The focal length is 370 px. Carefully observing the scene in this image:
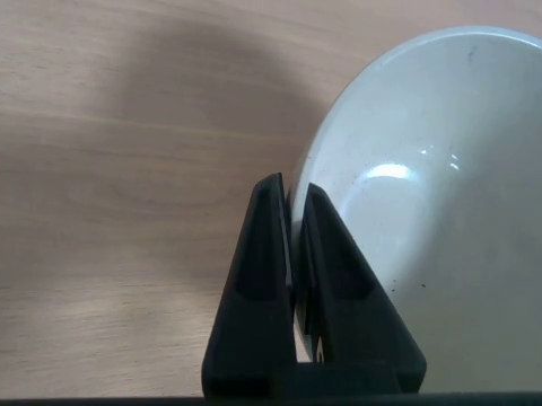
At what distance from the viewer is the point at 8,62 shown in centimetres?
15.4

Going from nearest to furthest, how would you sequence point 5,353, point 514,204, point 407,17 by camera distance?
1. point 5,353
2. point 514,204
3. point 407,17

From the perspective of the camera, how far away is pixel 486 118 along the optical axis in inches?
6.72

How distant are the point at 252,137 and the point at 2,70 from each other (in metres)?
0.11

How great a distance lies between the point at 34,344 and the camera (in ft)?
0.41

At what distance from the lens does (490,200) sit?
187 mm

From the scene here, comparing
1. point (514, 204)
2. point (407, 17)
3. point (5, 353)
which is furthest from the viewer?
point (407, 17)

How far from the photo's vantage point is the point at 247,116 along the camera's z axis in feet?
0.65

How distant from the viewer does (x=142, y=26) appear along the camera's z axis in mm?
189

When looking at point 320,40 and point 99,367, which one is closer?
point 99,367

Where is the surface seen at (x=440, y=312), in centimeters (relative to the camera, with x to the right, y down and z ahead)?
(8.5, 5.5, 18.4)

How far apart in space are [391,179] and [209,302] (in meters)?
0.11

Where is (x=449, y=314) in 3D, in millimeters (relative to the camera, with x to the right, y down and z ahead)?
(89, 56, 184)

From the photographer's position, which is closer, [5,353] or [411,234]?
[5,353]

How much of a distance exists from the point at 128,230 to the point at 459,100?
0.15m

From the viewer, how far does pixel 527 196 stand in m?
0.18

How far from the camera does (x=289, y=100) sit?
21.4 cm

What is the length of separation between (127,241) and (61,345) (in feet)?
0.14

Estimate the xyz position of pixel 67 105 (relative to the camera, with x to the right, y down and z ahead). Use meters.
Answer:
(-0.089, -0.043, 0.158)

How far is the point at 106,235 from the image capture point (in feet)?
0.48

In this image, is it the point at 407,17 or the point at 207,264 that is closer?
the point at 207,264

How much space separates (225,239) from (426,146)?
0.11 m

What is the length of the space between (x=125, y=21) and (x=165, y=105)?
5.1 centimetres
